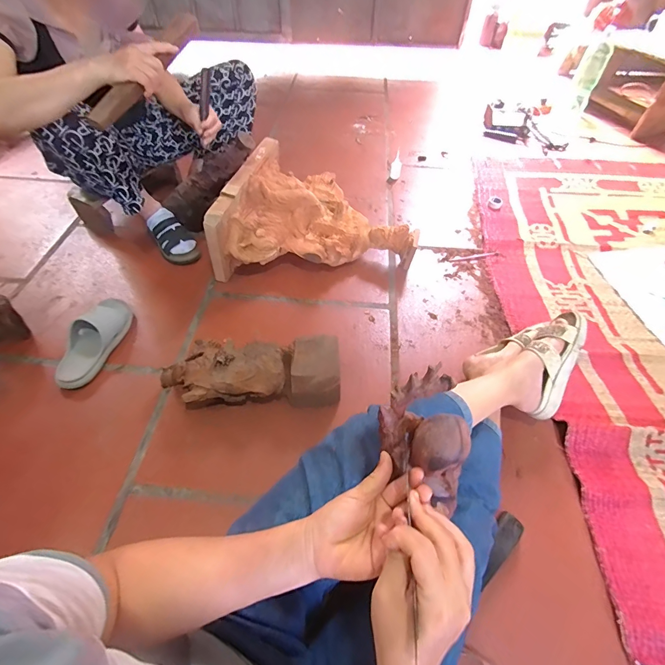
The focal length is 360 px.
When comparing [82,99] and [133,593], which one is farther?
[82,99]

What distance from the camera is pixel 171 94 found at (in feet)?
3.007

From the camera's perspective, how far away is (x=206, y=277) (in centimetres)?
103.7

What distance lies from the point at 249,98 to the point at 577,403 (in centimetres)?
127.0

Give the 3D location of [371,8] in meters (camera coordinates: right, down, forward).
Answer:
(0.205, -1.690, 1.866)

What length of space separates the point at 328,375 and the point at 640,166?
162.1 cm

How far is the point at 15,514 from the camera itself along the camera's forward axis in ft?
2.099

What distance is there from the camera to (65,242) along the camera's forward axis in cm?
110.1

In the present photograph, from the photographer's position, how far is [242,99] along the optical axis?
1.135 m

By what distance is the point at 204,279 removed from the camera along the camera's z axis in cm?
103.1

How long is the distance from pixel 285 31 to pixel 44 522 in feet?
7.803

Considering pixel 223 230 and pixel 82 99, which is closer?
pixel 82 99

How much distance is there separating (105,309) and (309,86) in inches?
66.23

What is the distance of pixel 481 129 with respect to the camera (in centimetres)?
162.6

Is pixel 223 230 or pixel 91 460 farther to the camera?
pixel 223 230

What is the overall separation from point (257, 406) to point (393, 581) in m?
0.540

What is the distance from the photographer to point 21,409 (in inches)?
29.55

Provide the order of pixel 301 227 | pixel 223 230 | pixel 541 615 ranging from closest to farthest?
pixel 541 615 < pixel 223 230 < pixel 301 227

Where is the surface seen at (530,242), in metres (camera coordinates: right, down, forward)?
(0.626, -0.284, 1.132)

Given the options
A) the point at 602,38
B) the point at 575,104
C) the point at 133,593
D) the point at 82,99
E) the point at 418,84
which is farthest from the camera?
the point at 418,84

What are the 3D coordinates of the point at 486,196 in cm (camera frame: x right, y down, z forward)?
(55.2, -48.7, 127.9)

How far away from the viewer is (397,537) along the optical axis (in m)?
0.283

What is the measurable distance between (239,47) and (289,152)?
933 millimetres
